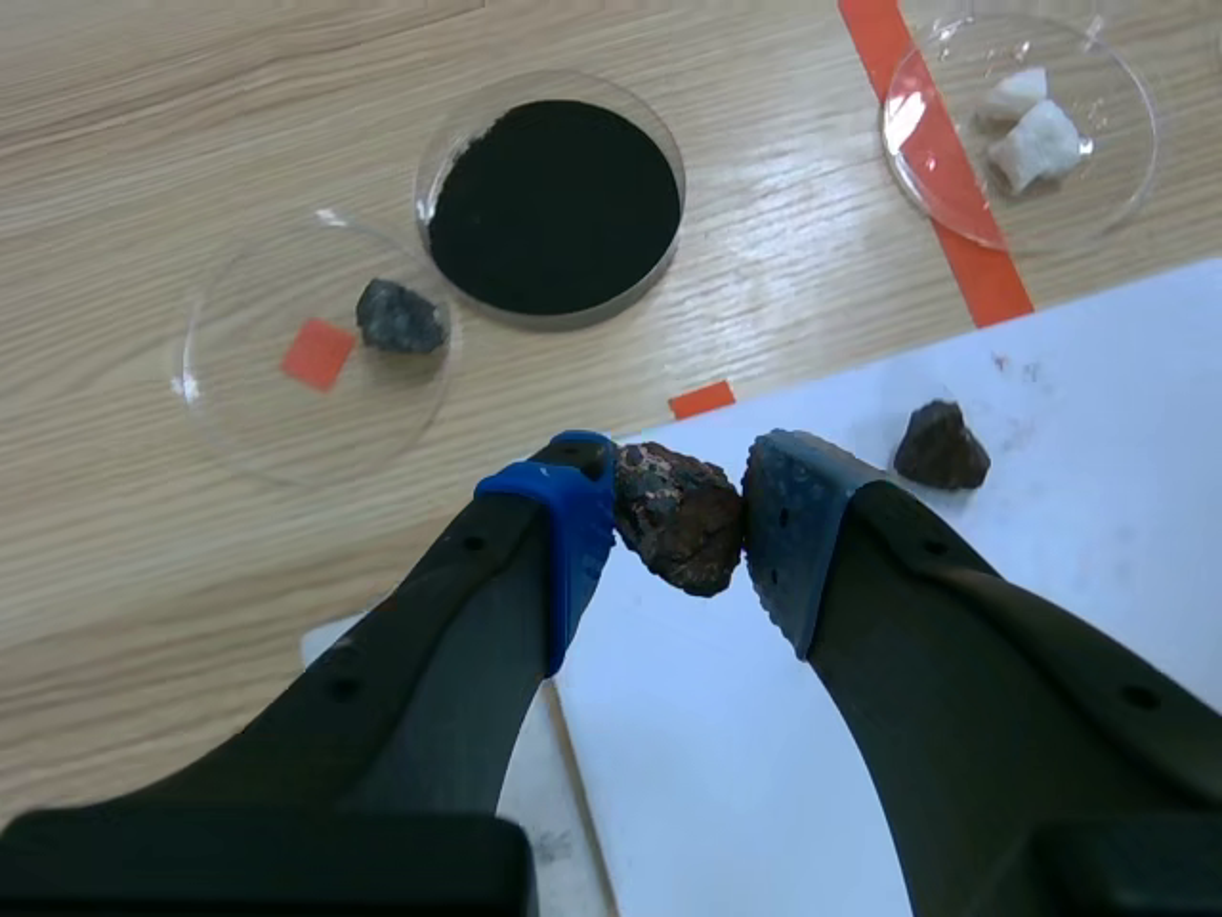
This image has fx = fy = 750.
Which side edge of the image, right or left, would the small stone at (398, 318) reach first if pushed sideways along the shortest route out?
Answer:
left
If the small stone at (398, 318) were moved to exactly where the reddish-brown mineral at (678, 518) is, would it look smaller in the photo?
Answer:
no
Sorting objects by depth in ascending order, with depth measured from the camera, which comes first, the reddish-brown mineral at (678, 518) or the small stone at (398, 318)?
Answer:
the reddish-brown mineral
Suppose the paper at (1127, 516) gets nudged to the left in the picture; would it end up more centred?
Answer:
yes
Reading the scene right to left like a line of text, which comes first, the small stone at (398, 318) or the reddish-brown mineral at (678, 518)?
Answer:
the reddish-brown mineral
